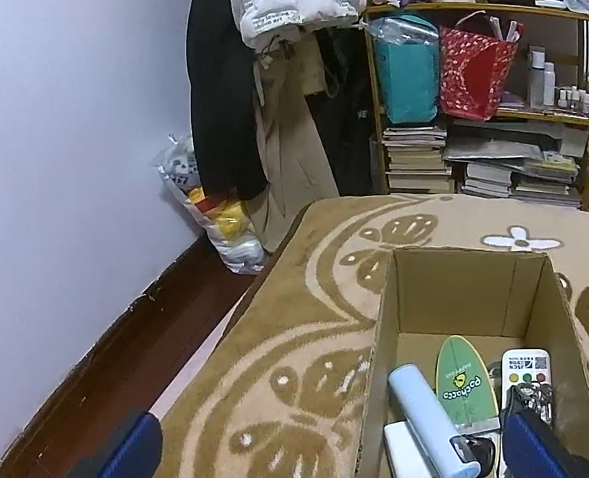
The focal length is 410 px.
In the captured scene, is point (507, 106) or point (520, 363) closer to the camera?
point (520, 363)

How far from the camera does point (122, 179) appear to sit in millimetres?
1104

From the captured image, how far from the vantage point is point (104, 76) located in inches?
39.03

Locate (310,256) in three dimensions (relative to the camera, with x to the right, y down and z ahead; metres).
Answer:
(0.023, 0.025, 0.596)

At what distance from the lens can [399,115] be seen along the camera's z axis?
1128 mm

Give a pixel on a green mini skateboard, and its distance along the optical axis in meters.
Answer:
(464, 383), 0.307 meters

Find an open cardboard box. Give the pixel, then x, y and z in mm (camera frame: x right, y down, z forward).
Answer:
(477, 268), at (160, 23, 332)

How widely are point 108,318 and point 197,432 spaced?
87.5 centimetres

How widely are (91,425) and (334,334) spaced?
870mm

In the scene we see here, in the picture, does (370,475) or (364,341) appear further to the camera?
(364,341)

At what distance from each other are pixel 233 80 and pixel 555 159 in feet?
3.226

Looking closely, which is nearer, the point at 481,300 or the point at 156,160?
the point at 481,300

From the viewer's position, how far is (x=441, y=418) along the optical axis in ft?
0.825

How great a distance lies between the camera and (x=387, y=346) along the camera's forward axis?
0.312 m

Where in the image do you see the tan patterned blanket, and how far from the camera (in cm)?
[273, 367], 41.6 cm

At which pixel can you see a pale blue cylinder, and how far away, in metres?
(428, 419), 0.253 metres

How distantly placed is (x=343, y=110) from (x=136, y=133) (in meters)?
0.647

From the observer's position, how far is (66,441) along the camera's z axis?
884 mm

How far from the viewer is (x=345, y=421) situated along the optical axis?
339 millimetres

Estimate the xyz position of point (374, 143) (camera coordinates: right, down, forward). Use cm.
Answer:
(24.7, -30.8, 124.7)

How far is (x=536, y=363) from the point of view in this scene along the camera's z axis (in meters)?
0.270
